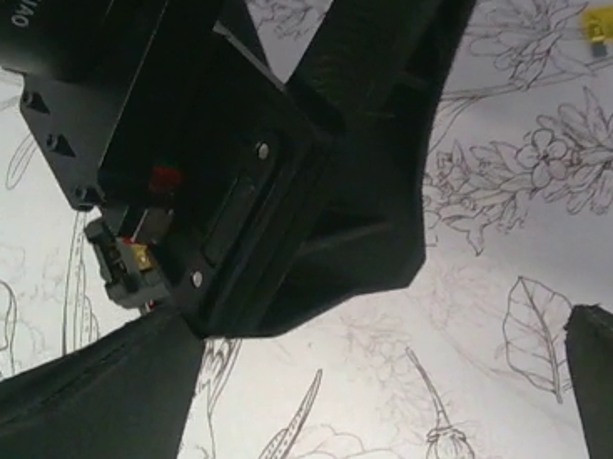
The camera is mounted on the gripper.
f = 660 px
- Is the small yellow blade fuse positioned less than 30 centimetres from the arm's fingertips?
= Yep
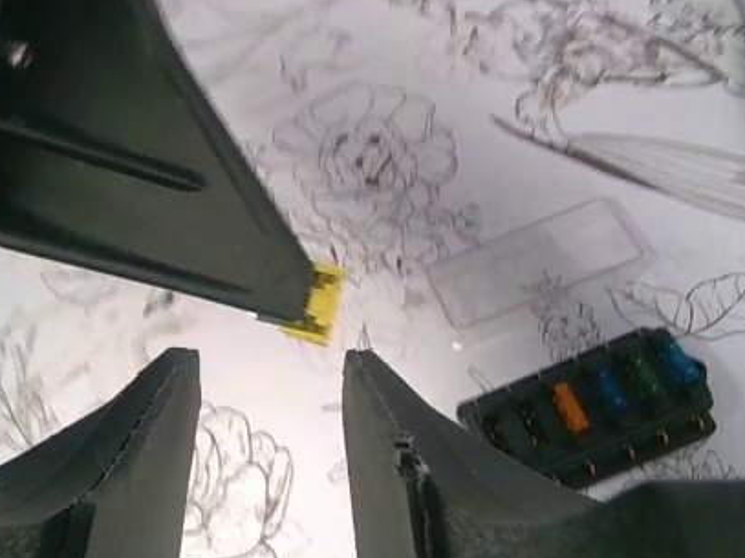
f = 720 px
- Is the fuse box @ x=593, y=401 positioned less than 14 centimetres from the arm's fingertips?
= Nope
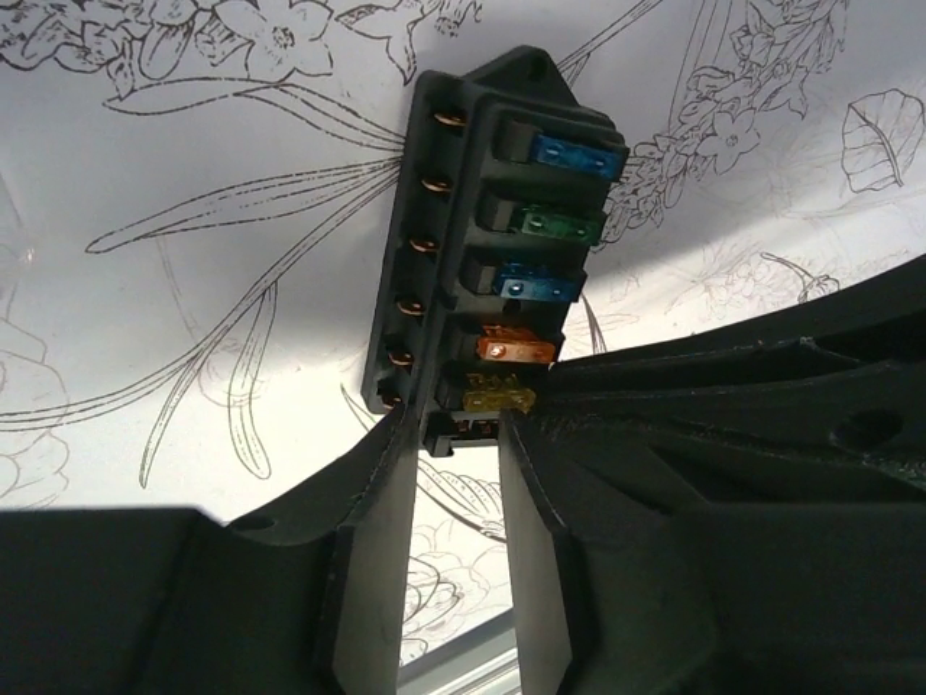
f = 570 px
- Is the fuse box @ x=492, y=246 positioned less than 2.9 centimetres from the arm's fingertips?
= Nope
